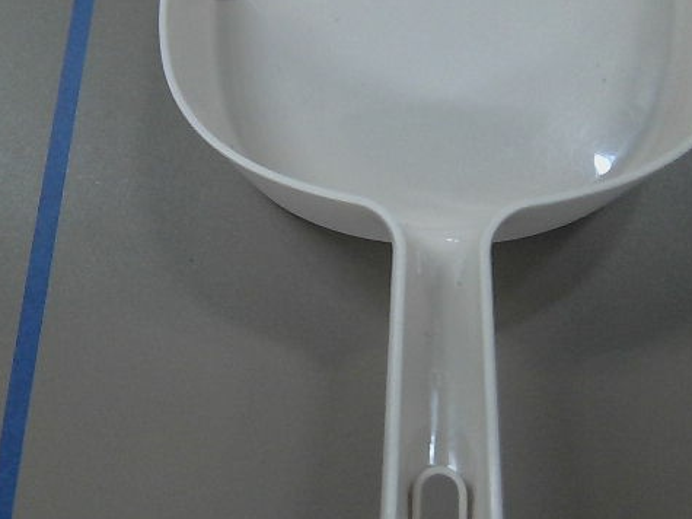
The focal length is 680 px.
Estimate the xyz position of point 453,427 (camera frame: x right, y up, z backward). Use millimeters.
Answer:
(32, -50, -199)

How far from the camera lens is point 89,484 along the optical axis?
0.262 metres

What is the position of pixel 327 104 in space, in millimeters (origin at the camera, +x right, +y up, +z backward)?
(-8, 68, -302)

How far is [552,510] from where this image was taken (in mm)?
248

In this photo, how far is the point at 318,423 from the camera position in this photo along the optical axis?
0.864ft

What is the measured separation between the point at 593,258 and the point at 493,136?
0.217 ft

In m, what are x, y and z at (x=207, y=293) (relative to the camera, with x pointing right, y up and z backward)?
(-0.058, -0.014, -0.282)

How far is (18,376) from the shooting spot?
27.7cm

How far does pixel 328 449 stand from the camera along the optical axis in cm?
26.0

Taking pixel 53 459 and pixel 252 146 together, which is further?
pixel 252 146

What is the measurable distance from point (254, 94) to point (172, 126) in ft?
0.128

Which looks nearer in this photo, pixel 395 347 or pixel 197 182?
pixel 395 347

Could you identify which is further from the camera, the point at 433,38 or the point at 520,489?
the point at 433,38

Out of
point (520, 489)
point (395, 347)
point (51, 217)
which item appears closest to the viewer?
point (395, 347)

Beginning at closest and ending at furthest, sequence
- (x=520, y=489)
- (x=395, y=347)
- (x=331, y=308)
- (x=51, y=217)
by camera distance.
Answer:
(x=395, y=347), (x=520, y=489), (x=331, y=308), (x=51, y=217)

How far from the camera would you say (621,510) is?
24.7cm

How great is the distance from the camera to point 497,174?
11.29 inches

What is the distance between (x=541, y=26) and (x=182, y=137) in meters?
0.166

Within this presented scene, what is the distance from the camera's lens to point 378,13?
313 millimetres

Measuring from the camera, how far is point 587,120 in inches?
11.44

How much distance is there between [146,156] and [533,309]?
0.179m

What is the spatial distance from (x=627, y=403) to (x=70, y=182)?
250 millimetres

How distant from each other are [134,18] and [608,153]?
0.223 meters
